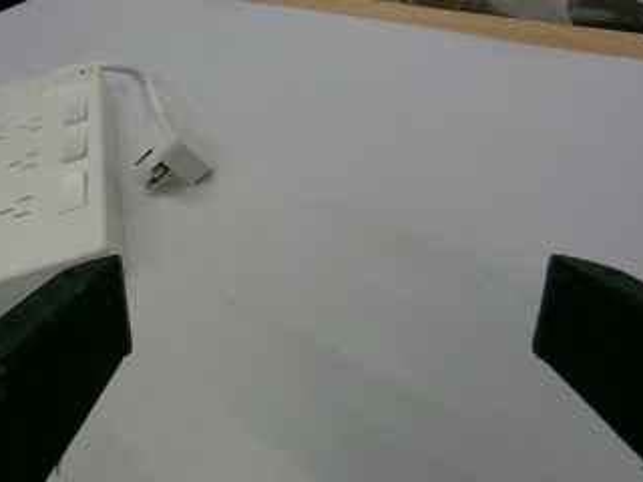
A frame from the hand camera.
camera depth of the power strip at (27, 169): 23.5 centimetres.
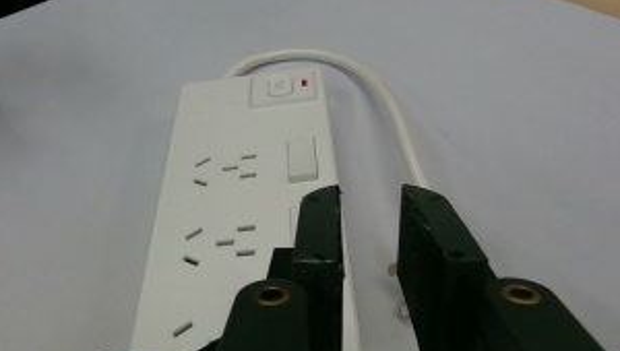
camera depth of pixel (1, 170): 27.7 centimetres.
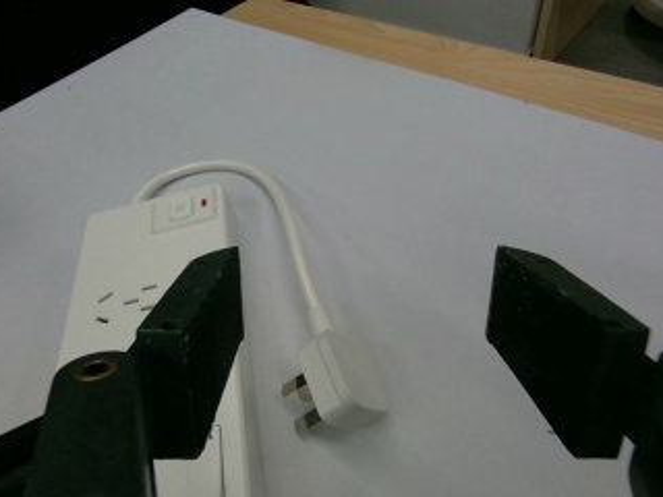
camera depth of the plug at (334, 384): 17.1 centimetres.
